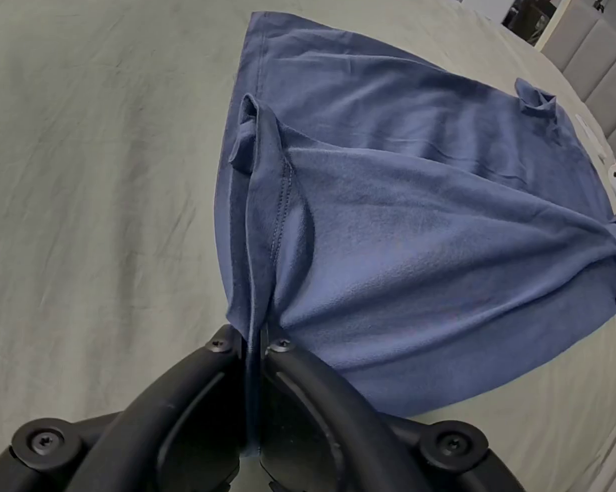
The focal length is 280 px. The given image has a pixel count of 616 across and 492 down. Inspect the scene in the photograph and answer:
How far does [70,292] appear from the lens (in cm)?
10.7

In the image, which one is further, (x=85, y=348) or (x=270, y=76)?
(x=270, y=76)

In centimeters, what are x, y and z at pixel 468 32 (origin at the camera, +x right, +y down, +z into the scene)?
(39.7, -45.0, 46.2)

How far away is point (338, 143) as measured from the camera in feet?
0.590

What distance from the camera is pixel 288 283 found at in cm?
13.4

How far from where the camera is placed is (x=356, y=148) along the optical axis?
176 millimetres

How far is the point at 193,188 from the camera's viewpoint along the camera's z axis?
0.480ft

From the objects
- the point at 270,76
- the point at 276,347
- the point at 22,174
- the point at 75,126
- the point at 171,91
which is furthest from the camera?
the point at 270,76

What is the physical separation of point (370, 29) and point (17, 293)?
43.9cm

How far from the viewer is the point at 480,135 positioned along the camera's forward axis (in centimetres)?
22.7

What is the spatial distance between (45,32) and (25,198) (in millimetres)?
248

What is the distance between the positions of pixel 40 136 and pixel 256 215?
166mm

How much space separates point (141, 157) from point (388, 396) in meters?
0.195

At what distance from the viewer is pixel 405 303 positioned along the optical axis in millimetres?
151

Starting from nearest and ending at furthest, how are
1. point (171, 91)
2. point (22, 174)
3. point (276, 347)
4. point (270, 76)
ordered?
point (276, 347), point (22, 174), point (171, 91), point (270, 76)

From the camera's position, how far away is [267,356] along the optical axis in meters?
0.089

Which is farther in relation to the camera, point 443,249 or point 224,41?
point 224,41

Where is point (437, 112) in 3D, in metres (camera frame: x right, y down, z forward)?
(0.121, -0.112, 0.222)

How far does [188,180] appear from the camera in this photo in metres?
0.147

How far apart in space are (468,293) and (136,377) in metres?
0.187

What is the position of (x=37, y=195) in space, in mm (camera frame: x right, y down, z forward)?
(-158, -24, 113)

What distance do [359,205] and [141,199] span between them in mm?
123
